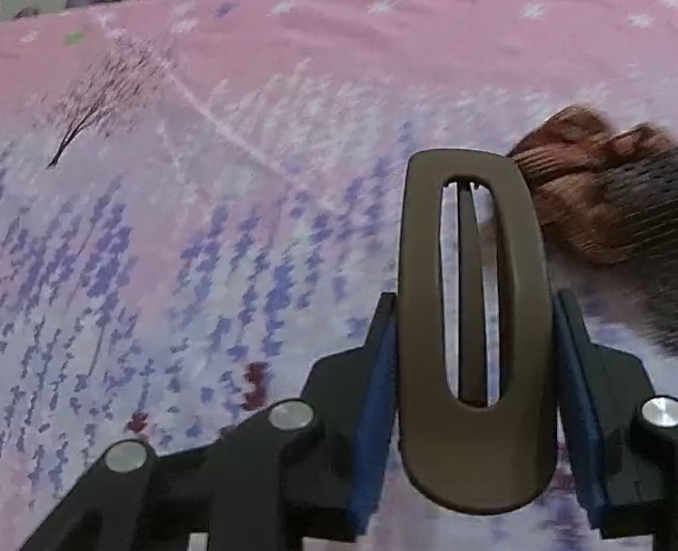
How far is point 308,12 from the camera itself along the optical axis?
0.372m

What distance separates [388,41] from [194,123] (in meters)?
0.133

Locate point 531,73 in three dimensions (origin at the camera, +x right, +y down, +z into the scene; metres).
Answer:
(0.110, -0.118, 0.296)

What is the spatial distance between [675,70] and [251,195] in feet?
0.869

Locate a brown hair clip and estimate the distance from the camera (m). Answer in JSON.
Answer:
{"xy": [470, 311], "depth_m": 0.119}

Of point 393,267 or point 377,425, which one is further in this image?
point 393,267

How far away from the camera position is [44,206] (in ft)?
0.928

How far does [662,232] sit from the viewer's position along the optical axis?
0.612 ft

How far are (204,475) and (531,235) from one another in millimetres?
87

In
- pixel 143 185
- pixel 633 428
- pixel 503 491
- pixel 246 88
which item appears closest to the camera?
pixel 633 428

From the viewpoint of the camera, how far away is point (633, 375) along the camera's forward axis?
0.277 ft

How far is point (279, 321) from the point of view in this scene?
0.725ft

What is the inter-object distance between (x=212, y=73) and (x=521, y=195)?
0.266 meters

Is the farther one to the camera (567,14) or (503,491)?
(567,14)

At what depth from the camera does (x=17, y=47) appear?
42.1 cm

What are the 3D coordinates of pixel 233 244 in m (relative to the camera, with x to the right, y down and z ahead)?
(-0.048, -0.013, 0.248)

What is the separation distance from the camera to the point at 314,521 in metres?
0.074

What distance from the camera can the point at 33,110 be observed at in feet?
1.142
